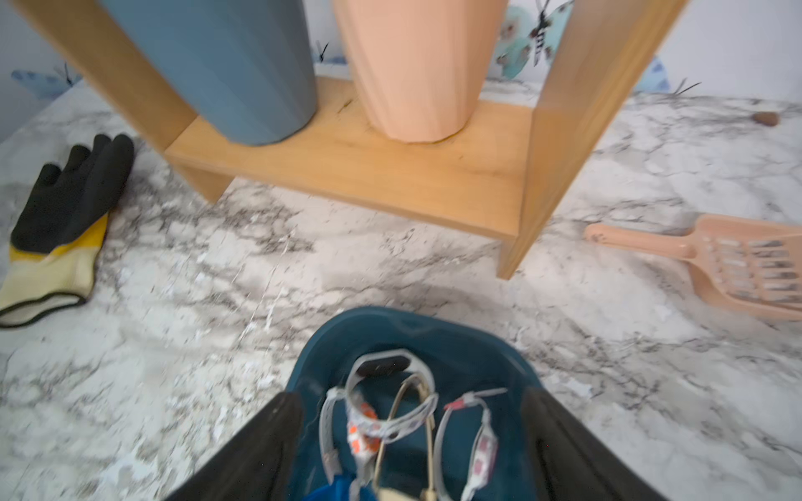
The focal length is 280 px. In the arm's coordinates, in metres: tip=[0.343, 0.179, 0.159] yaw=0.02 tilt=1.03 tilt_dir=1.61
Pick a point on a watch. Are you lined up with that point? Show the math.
Watch: at (381, 366)
Where the gripper would land, going straight down: (409, 423)
Error right in the picture ≈ -0.022 m
Error up in the picture ≈ 0.036 m
Picture right, in the arm's axes = (cos(yaw), sin(yaw)) = (cos(0.02), sin(0.02)) = (1.000, 0.020)
Picture up, in the arm's axes = (-sin(yaw), cos(yaw)) = (-0.020, 1.000)
Move = error right · picture right + error up · picture up = -0.022 · (1.000, 0.020) + 0.036 · (-0.020, 1.000) = (-0.023, 0.036) m
Target = tip + move = (0.343, 0.179) + (-0.023, 0.036) = (0.320, 0.215) m
Distance to move = √((-0.023)² + 0.036²) = 0.043 m
Lined up (within 0.02 m)? 0.043 ≥ 0.02, so no
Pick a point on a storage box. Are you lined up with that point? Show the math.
Storage box: at (415, 329)
Where the gripper would land, going straight down: (409, 423)
Error right in the picture ≈ 0.005 m
Error up in the picture ≈ 0.055 m
Picture right, in the arm's axes = (cos(yaw), sin(yaw)) = (cos(0.02), sin(0.02)) = (1.000, 0.020)
Picture up, in the arm's axes = (-sin(yaw), cos(yaw)) = (-0.020, 1.000)
Move = error right · picture right + error up · picture up = 0.005 · (1.000, 0.020) + 0.055 · (-0.020, 1.000) = (0.004, 0.055) m
Target = tip + move = (0.343, 0.179) + (0.004, 0.055) = (0.347, 0.234) m
Distance to move = √(0.004² + 0.055²) = 0.055 m
Lined up (within 0.02 m)? 0.055 ≥ 0.02, so no
